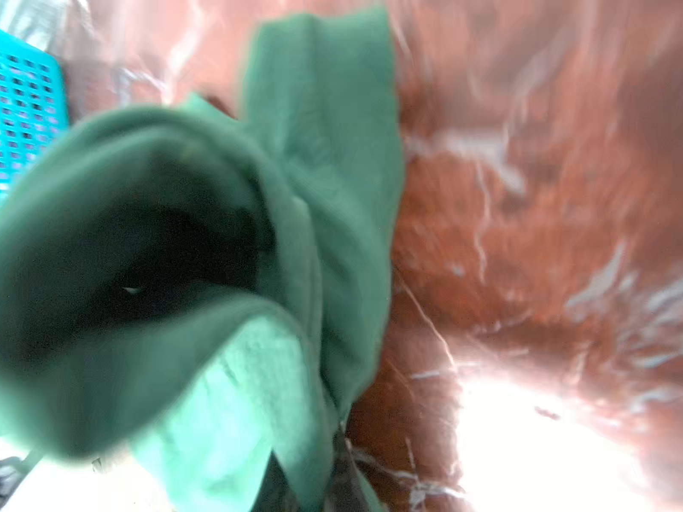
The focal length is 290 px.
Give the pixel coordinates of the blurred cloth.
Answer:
(217, 266)

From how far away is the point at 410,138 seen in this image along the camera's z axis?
11.2 centimetres

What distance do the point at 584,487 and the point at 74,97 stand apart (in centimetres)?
51.1

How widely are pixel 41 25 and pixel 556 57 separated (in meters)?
0.580

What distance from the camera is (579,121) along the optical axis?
88 mm

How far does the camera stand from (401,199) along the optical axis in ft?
0.384

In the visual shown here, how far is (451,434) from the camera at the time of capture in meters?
0.120

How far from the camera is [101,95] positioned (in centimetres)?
26.3

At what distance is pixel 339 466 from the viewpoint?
0.069 meters

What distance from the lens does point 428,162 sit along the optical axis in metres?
0.110

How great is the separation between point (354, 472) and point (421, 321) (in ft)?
0.208

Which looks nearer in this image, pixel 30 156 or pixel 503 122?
pixel 503 122

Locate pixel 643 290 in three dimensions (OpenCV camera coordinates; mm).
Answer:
(78, 9, 87)

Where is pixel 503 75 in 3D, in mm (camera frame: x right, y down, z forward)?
(48, -51, 95)

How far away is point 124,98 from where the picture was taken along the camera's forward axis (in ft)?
0.777

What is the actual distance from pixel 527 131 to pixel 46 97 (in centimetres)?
47.9

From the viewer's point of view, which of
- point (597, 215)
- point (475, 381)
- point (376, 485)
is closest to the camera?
point (597, 215)

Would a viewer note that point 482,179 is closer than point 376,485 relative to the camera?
Yes
